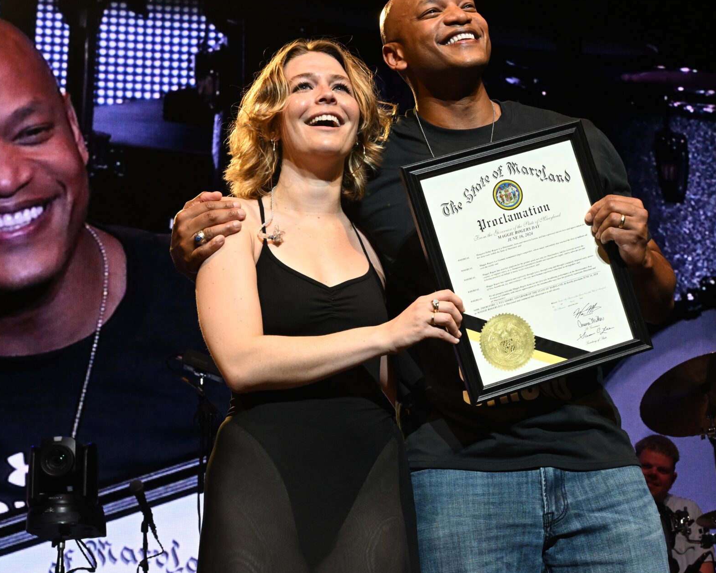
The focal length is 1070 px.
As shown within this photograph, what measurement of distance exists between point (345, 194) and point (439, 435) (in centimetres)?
53

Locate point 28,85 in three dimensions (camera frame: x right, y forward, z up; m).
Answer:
(-1.48, 4.91, 0.91)

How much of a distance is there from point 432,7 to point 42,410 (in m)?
3.06

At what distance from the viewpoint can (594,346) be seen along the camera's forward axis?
1829mm

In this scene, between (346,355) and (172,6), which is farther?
(172,6)

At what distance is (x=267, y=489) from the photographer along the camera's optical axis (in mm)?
1749

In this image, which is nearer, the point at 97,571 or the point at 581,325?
the point at 581,325

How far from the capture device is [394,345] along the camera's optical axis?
1736 mm

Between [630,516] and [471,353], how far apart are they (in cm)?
39

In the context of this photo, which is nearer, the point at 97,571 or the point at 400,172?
the point at 400,172

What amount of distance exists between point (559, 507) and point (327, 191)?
0.73 m

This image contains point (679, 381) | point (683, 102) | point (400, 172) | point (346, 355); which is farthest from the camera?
point (683, 102)

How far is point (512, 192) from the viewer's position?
1893 millimetres

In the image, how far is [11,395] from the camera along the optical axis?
4708 mm

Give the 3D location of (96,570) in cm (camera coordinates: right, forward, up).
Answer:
(-109, 457, -119)

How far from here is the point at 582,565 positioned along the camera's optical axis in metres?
1.82

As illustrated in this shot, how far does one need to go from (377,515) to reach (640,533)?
453 millimetres

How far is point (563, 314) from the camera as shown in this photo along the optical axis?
1.84m

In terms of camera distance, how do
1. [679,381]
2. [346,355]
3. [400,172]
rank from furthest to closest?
[679,381] → [400,172] → [346,355]

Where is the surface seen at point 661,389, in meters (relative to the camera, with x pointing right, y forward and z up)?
(1.32, 4.59, -0.45)

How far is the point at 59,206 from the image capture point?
493 centimetres

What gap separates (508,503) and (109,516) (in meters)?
3.20

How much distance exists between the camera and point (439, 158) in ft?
6.18
